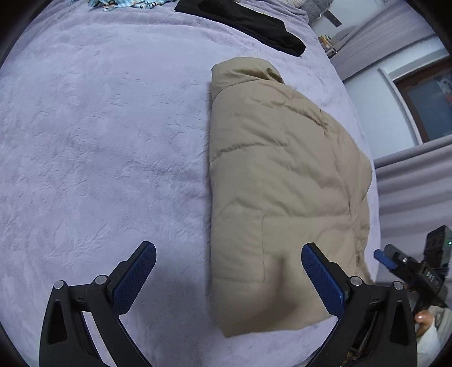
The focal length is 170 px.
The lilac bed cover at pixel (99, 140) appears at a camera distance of 18 centimeters.
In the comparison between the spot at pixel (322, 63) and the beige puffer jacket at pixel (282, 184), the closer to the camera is the beige puffer jacket at pixel (282, 184).
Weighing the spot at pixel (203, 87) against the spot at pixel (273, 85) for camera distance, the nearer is the spot at pixel (273, 85).
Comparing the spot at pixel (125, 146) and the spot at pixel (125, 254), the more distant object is the spot at pixel (125, 146).
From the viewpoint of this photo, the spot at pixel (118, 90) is 20 centimeters away.
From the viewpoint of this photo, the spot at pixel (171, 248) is 19 centimeters away.
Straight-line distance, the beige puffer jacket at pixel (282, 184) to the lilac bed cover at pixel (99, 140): 23 centimeters.
